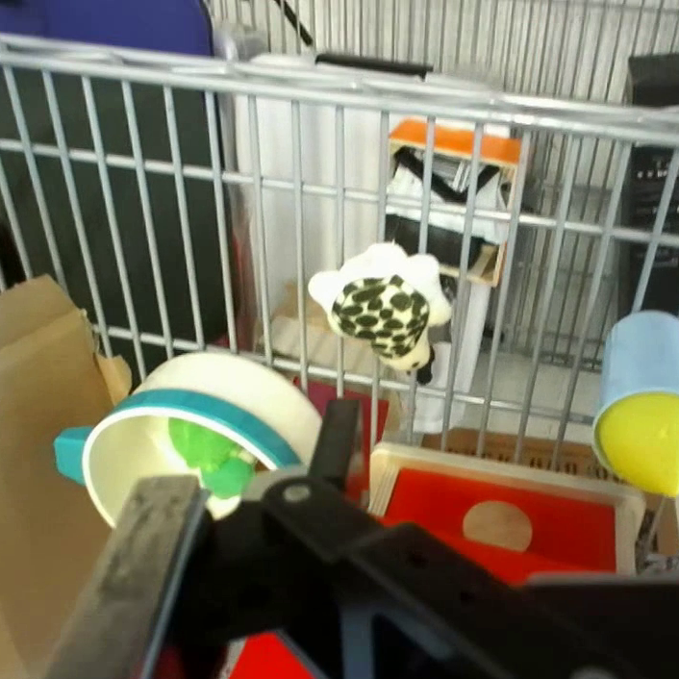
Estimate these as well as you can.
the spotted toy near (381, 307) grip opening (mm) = 55
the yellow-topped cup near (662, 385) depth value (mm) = 260
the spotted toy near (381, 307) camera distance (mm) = 301
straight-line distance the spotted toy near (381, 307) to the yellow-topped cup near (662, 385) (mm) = 118
